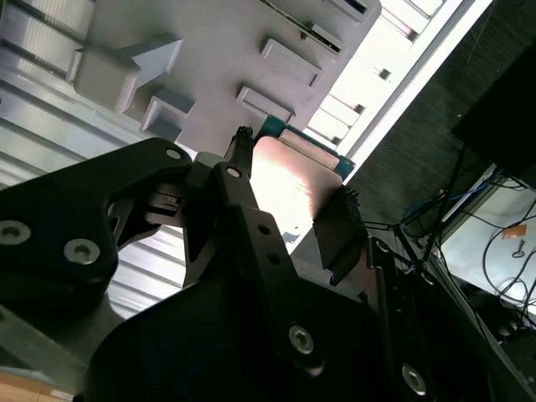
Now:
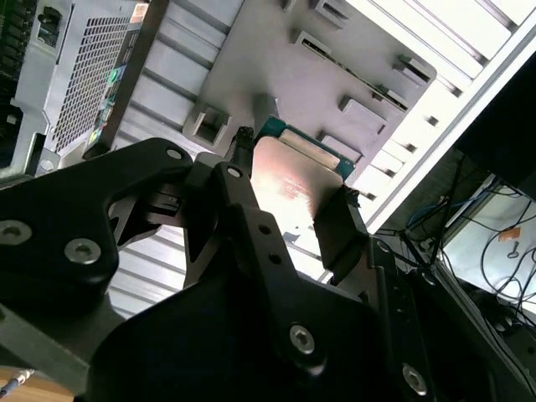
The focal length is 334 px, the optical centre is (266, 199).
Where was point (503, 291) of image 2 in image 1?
[507, 293]
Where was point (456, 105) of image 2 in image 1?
[411, 52]
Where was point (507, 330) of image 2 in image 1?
[511, 335]
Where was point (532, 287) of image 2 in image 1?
out of view
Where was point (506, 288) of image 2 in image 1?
[510, 290]
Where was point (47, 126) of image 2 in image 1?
out of view
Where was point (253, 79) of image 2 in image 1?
[150, 16]
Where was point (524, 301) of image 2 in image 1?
[530, 305]
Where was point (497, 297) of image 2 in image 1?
[501, 300]
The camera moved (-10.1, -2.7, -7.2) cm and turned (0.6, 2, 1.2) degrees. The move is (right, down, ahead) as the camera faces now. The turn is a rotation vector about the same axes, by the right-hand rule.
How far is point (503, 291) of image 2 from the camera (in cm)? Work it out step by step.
Match in image 1: (507, 293)
Lens distortion: small
Corrected for the turn = (507, 293) rotated by (-0.6, -2, -1.2) degrees = (492, 290)
Shift in x = 492 - 503 = -11 px
Pixels from centre = 492 - 266 = 226 px
Depth = (focal length · move right - pixels from centre · move ahead) / shift = (334 · (-10.1) - 226 · (-7.2)) / (-11) = (-3373.4 - (-1627.2)) / (-11) = -1746.2 / (-11) = 158.7 cm
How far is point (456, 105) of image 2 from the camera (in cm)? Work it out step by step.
Match in image 1: (411, 52)
Lens distortion: small
Corrected for the turn = (411, 52) rotated by (-0.6, -2, -1.2) degrees = (394, 55)
Shift in x = 394 - 456 = -62 px
Pixels from centre = 394 - 266 = 128 px
Depth = (focal length · move right - pixels from centre · move ahead) / shift = (334 · (-10.1) - 128 · (-7.2)) / (-62) = (-3373.4 - (-921.6)) / (-62) = -2451.8 / (-62) = 39.5 cm
